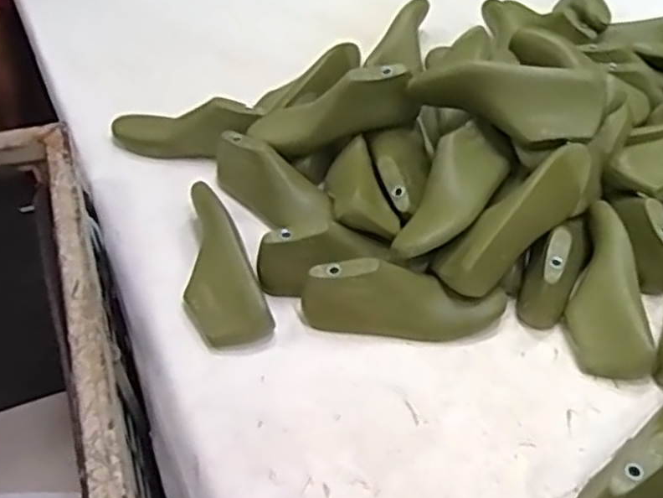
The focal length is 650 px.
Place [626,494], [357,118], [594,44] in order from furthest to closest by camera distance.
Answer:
[594,44]
[357,118]
[626,494]

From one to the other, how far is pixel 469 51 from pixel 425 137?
0.152 m

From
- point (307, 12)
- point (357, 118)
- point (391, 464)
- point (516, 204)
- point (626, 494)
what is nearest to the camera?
point (626, 494)

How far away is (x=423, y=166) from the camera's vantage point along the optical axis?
2.940 feet

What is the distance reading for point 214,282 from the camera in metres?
0.781

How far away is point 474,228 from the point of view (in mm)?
800

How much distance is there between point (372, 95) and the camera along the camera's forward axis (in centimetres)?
89.6

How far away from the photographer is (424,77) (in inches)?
33.81

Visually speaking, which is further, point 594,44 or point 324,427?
point 594,44

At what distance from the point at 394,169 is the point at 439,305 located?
7.85 inches

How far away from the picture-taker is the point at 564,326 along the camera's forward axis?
0.783m

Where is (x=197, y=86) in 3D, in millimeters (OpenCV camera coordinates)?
(-243, -293, 1239)

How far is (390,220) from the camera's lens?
830 millimetres

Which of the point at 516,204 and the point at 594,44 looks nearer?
the point at 516,204

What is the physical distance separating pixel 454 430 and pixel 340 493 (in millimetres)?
142

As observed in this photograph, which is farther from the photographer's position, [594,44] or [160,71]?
[160,71]

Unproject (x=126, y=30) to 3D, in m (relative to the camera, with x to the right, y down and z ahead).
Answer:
(-0.370, -0.393, 1.249)

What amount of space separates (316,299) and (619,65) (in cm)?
66.7

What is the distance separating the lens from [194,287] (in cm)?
79.9

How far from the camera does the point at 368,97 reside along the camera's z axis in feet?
2.949

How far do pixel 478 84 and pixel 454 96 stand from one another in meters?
0.035

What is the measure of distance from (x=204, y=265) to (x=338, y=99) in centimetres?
29.3

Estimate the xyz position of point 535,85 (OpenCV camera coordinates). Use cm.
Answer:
(25.6, -20.1, 82.1)
